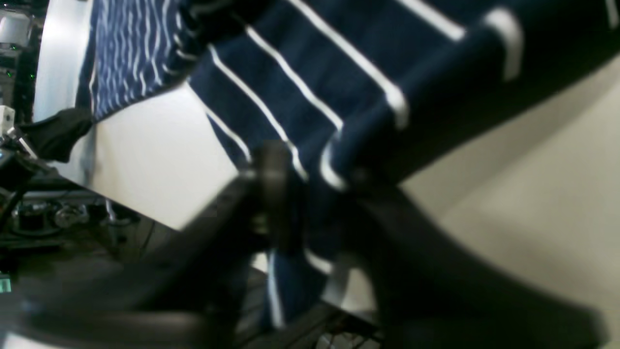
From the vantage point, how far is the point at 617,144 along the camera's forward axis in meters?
0.071

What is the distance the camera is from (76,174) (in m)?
0.465

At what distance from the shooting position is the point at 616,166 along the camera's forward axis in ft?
0.234

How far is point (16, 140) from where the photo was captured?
1.212ft

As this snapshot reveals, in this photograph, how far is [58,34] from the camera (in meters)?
0.584
